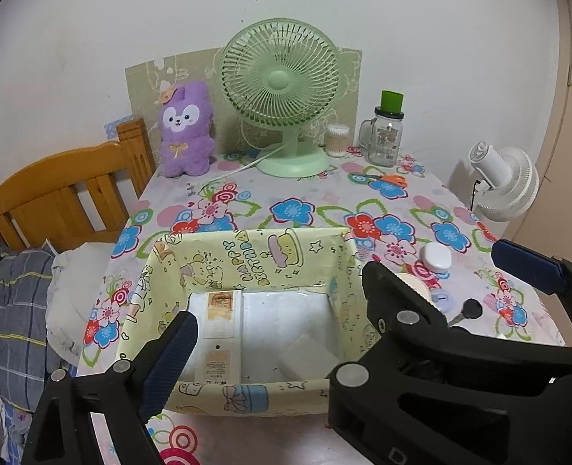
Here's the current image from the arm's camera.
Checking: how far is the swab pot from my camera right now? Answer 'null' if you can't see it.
Approx. 23.3 inches
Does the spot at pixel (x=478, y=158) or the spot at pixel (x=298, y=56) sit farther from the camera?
The spot at pixel (x=478, y=158)
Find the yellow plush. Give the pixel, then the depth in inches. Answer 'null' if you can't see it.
null
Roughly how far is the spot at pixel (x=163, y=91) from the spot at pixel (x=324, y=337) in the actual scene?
Approx. 24.5 inches
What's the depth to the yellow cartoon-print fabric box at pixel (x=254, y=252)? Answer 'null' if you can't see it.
Approx. 9.9 inches
